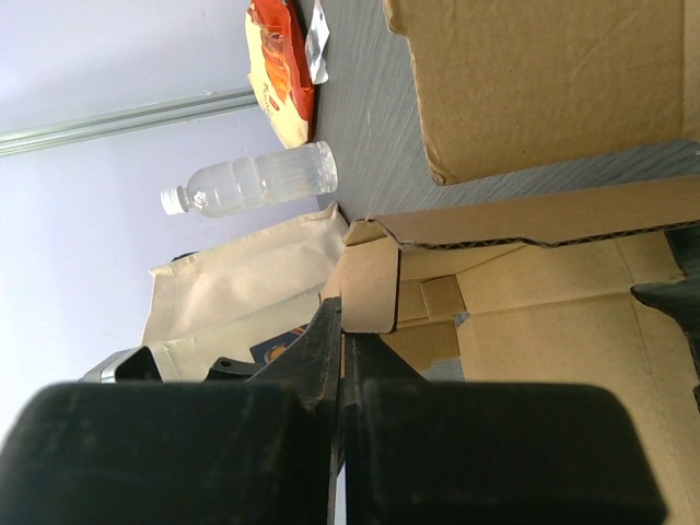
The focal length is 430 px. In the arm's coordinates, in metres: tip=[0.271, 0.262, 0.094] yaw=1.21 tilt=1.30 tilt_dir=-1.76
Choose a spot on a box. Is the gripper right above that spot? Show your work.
Box: pixel (543, 270)
Spot straight below the gripper: (543, 262)
Gap right in the picture ~ 0.002 m
Gap up in the picture ~ -0.002 m
Picture right, in the arm's axes = (cos(yaw), sin(yaw)) = (cos(1.21), sin(1.21)) = (0.353, 0.936)
Picture up, in the arm's axes = (-sin(yaw), cos(yaw)) = (-0.936, 0.353)
Move = gap right * picture right + gap up * picture up = 0.002 * (0.353, 0.936) + (-0.002) * (-0.936, 0.353) = (0.003, 0.001) m
New position = tip + move = (0.271, 0.262) + (0.003, 0.001) = (0.274, 0.263) m
Distance to move = sqrt(0.003**2 + 0.001**2) = 0.003 m
Lined up (within 0.02 m)? 0.003 < 0.02, so yes
